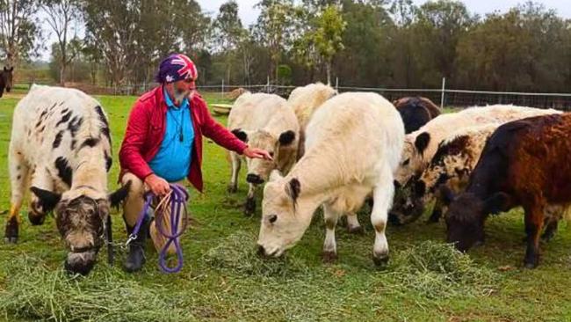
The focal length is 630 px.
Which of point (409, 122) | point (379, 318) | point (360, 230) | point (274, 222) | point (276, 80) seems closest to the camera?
point (379, 318)

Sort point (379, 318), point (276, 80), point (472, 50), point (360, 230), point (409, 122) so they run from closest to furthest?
point (379, 318), point (360, 230), point (409, 122), point (472, 50), point (276, 80)

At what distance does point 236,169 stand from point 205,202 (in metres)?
1.00

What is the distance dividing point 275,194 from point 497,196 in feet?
6.86

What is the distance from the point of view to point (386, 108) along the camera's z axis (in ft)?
20.8

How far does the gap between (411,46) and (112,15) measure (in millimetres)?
24213

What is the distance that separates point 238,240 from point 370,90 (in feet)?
86.6

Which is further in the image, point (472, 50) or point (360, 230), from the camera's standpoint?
point (472, 50)

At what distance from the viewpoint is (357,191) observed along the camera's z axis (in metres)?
5.61

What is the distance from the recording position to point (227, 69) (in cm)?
6247

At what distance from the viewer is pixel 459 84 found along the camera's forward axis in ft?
130

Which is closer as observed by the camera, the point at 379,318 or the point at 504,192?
the point at 379,318

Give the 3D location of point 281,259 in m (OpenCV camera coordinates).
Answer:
(-0.03, 0.85, 5.39)

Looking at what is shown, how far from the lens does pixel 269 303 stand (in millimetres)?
4602

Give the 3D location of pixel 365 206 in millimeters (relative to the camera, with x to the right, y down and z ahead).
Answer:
(1044, 588, 8141)

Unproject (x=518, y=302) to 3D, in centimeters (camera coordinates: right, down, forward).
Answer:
(181, 109, 487)

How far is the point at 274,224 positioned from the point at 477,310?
5.65 ft

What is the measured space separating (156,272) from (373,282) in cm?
180

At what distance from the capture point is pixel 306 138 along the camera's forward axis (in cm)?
639

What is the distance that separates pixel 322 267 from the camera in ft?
18.3

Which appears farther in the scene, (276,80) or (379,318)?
(276,80)

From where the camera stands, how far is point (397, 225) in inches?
291

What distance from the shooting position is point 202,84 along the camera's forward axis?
6138 centimetres
